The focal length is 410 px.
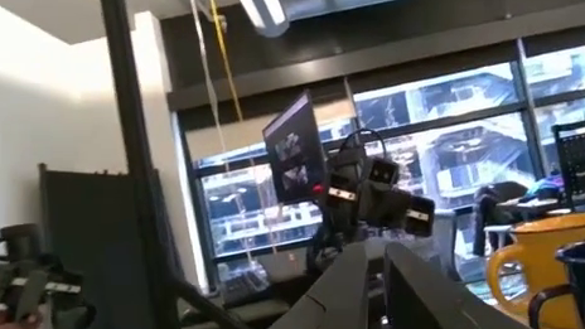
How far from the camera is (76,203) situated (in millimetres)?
3321

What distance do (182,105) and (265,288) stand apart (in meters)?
3.020

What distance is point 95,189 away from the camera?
3489 mm

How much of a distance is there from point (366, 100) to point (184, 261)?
86.57 inches

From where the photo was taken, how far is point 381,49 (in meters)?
3.778

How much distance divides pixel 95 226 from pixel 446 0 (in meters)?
3.595

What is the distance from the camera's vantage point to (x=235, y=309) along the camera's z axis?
3.865ft

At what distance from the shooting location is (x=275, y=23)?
2.858 meters

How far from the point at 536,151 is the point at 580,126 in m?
1.630

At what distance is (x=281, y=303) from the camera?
3.747 feet

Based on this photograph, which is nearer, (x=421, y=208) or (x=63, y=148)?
(x=421, y=208)

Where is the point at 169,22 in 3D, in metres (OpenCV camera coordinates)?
(-1.140, -1.335, 4.091)

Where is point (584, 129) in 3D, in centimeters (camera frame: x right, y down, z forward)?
(157.9, -19.6, 205.3)

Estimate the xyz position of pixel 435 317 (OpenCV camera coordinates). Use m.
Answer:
(0.023, 0.025, 0.063)

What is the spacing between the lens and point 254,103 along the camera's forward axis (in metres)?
3.904

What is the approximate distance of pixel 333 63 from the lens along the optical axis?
3.815 meters

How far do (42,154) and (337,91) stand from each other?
245.1 centimetres

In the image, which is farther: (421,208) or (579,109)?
(579,109)

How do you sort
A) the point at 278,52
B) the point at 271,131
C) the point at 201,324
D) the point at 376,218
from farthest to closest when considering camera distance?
the point at 278,52
the point at 271,131
the point at 201,324
the point at 376,218

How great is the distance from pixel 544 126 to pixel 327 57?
2.102 meters

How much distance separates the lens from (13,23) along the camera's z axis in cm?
345.3

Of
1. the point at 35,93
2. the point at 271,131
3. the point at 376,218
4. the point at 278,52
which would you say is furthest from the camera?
the point at 278,52

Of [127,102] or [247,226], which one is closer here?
[127,102]
